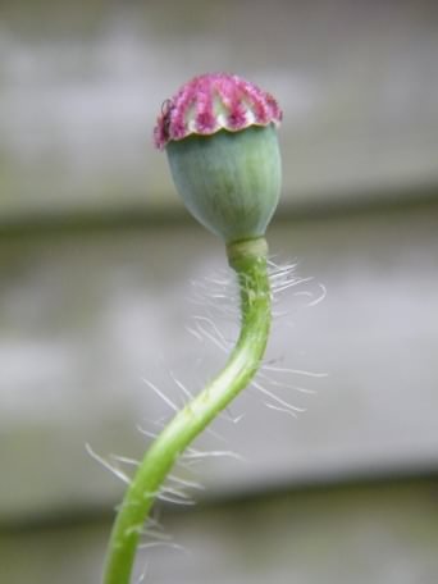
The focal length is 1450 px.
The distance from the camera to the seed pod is 0.145 m.
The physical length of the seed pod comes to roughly 0.017 m.
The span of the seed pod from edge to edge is 0.011 m.
